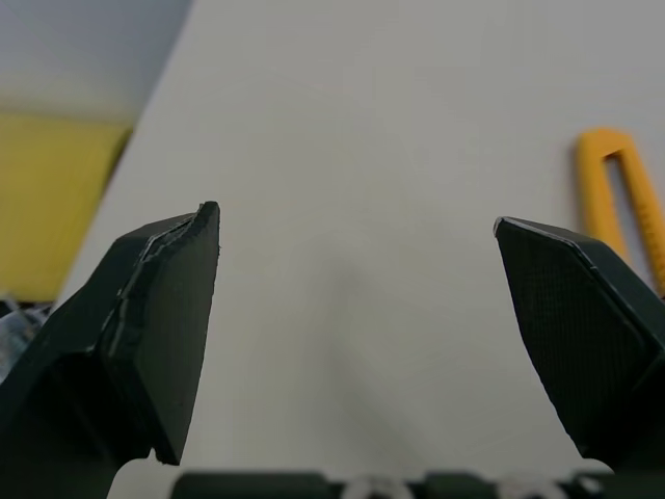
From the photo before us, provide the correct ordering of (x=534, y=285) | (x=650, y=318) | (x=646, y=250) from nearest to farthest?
(x=650, y=318)
(x=534, y=285)
(x=646, y=250)

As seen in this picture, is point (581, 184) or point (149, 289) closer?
point (149, 289)

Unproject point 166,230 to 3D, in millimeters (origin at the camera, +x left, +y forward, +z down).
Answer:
(31, 75, -3)

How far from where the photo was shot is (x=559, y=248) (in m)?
0.073

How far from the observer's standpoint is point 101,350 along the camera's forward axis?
52 mm

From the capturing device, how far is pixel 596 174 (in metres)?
0.196

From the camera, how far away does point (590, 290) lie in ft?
0.212

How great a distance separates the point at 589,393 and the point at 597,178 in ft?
0.542

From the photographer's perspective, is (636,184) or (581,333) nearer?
(581,333)

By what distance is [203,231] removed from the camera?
0.275 ft

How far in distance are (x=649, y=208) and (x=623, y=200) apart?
0.011 m

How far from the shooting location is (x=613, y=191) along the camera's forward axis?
194 millimetres

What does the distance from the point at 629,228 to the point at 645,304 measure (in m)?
0.150

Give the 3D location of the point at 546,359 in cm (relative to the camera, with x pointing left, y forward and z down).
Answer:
(-4.1, 7.8, 2.1)

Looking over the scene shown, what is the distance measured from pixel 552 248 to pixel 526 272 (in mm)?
12

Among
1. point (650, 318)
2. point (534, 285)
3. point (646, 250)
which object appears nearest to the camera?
point (650, 318)

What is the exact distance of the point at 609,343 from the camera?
0.061 m

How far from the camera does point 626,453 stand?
6.0cm

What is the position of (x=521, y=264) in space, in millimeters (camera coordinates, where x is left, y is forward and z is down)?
(-41, 88, 3)

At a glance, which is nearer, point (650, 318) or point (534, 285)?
point (650, 318)

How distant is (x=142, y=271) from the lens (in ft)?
0.204

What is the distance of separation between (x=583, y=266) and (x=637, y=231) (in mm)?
147
